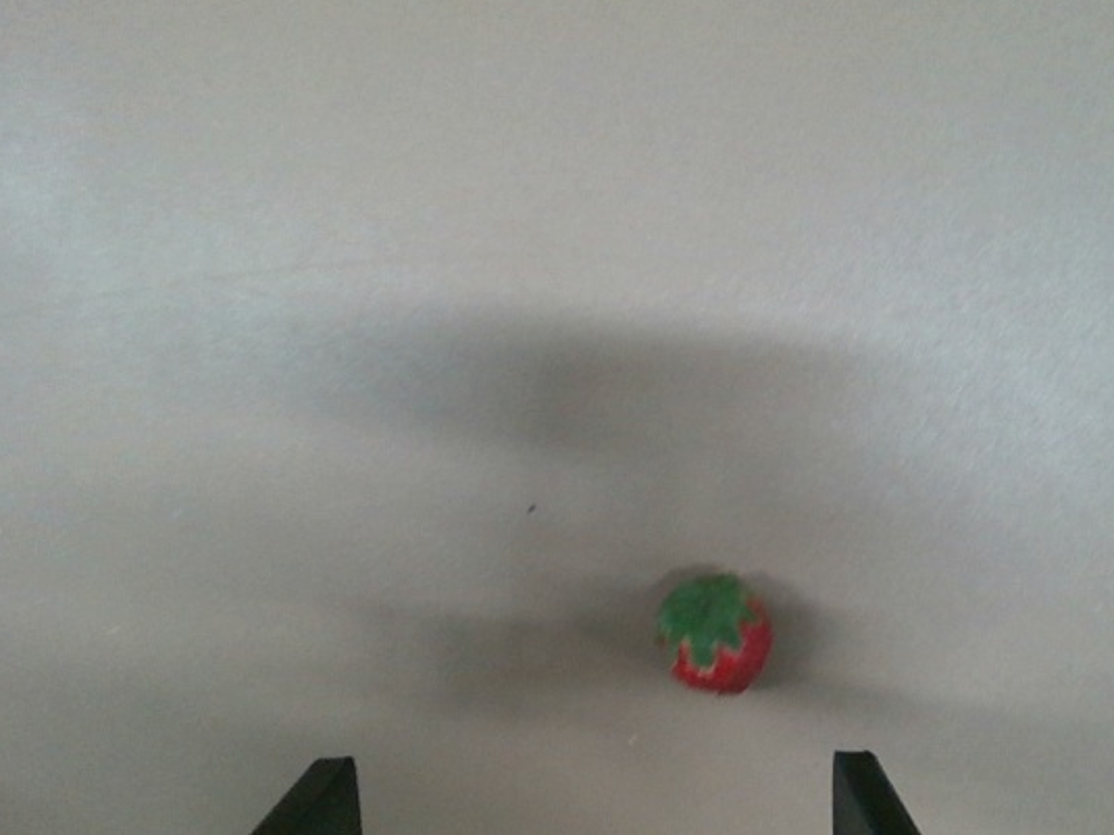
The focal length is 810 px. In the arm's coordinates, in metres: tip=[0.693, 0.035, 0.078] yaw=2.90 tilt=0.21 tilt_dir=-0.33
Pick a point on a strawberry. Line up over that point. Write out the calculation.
Strawberry: pixel (713, 619)
Going straight down, the gripper lands at: (667, 647)
Offset right in the picture ≈ 0.017 m
Offset up in the picture ≈ 0.016 m
Picture right, in the arm's axes = (cos(yaw), sin(yaw)) = (cos(2.90), sin(2.90)) = (-0.971, 0.239)
Picture up, in the arm's axes = (-sin(yaw), cos(yaw)) = (-0.239, -0.971)
Move = offset right × picture right + offset up × picture up = 0.017 × (-0.971, 0.239) + 0.016 × (-0.239, -0.971) = (-0.020, -0.011) m
Goal = tip + move = (0.693, 0.035) + (-0.020, -0.011) = (0.673, 0.024) m
Distance to move = √((-0.020)² + (-0.011)²) = 0.023 m
Already lined up (within 0.02 m)? 0.023 ≥ 0.02, so no
